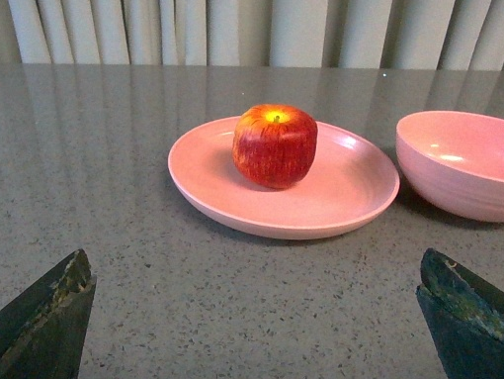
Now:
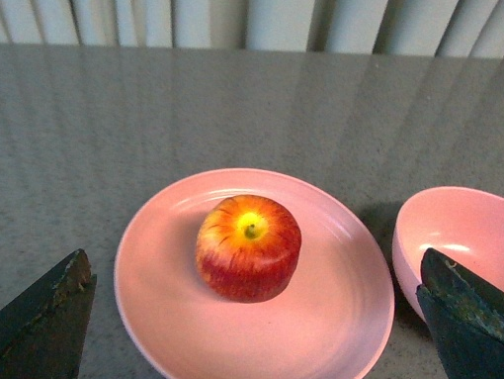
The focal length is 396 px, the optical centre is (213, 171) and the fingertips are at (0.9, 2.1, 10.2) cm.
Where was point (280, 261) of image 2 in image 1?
[300, 137]
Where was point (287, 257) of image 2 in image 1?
[306, 135]
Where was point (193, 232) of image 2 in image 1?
[228, 155]
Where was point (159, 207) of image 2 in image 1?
[201, 136]
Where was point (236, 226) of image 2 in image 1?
[264, 116]
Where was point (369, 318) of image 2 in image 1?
[379, 199]
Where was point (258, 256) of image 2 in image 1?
[283, 129]
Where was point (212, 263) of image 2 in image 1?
[247, 140]
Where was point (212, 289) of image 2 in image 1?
[247, 174]
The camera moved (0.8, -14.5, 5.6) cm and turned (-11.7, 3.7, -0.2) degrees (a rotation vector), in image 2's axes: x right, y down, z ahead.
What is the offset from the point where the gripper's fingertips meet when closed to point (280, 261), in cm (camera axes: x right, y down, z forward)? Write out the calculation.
Match in image 1: (300, 137)
Lens distortion: small
Corrected for the turn = (300, 137) rotated by (11.7, -3.7, 0.2) degrees = (277, 54)
Shift in y = 54 − 261 = -207 px
Pixels from centre = 54 − 171 = -117 px
Depth = (focal length × move down − pixels from centre × move ahead) / shift = (396 × (-14.5) − (-117) × 5.6) / (-207) = (-5742 − (-655.2)) / (-207) = -5086.8 / (-207) = 24.6 cm
Right of the camera = (x − centre x) × depth / focal length = (280 − 213) × 24.6 / 396 = 4.2 cm
Down from the camera = (y − centre y) × depth / focal length = (261 − 171) × 24.6 / 396 = 5.6 cm
Offset = (right, down, depth) − fingertips = (4.2, 5.6, 24.6) − (0.9, 2.1, 10.2) = (3.3, 3.5, 14.4) cm
Would the fingertips close on that exact spot? no
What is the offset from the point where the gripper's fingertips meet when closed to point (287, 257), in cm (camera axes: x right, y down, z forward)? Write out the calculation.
Match in image 1: (306, 135)
Lens distortion: small
Corrected for the turn = (306, 135) rotated by (11.7, -3.7, 0.2) degrees = (283, 52)
Shift in y = 52 − 257 = -205 px
Pixels from centre = 52 − 171 = -119 px
Depth = (focal length × move down − pixels from centre × move ahead) / shift = (396 × (-14.5) − (-119) × 5.6) / (-205) = (-5742 − (-666.4)) / (-205) = -5075.6 / (-205) = 24.8 cm
Right of the camera = (x − centre x) × depth / focal length = (287 − 213) × 24.8 / 396 = 4.6 cm
Down from the camera = (y − centre y) × depth / focal length = (257 − 171) × 24.8 / 396 = 5.4 cm
Offset = (right, down, depth) − fingertips = (4.6, 5.4, 24.8) − (0.9, 2.1, 10.2) = (3.7, 3.3, 14.6) cm
Would the fingertips close on that exact spot? no
